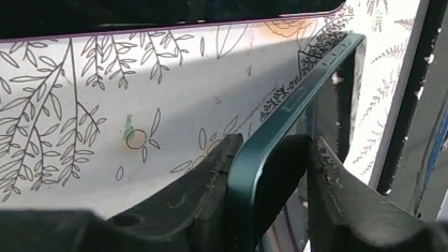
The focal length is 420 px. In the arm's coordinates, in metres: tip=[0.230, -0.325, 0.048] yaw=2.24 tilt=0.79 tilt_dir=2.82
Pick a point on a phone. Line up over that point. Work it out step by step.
Phone: at (250, 171)
Where the gripper would land: (213, 105)
Gap right in the picture ≈ -0.031 m (measured in the arm's xy plane; from this camera angle, the point appears right of the landing spot)
Gap up in the picture ≈ 0.021 m (measured in the arm's xy plane; from this camera angle, the point appears below the landing spot)
Picture right, in the arm's axes = (cos(yaw), sin(yaw)) = (cos(2.24), sin(2.24)) = (-0.620, 0.784)
Picture up, in the arm's axes = (-sin(yaw), cos(yaw)) = (-0.784, -0.620)
Move = gap right · picture right + gap up · picture up = -0.031 · (-0.620, 0.784) + 0.021 · (-0.784, -0.620) = (0.003, -0.037) m
Target = tip + move = (0.230, -0.325) + (0.003, -0.037) = (0.233, -0.362) m
Length of the move = √(0.003² + (-0.037)²) = 0.037 m
Lined up already (within 0.02 m)? 0.037 ≥ 0.02, so no
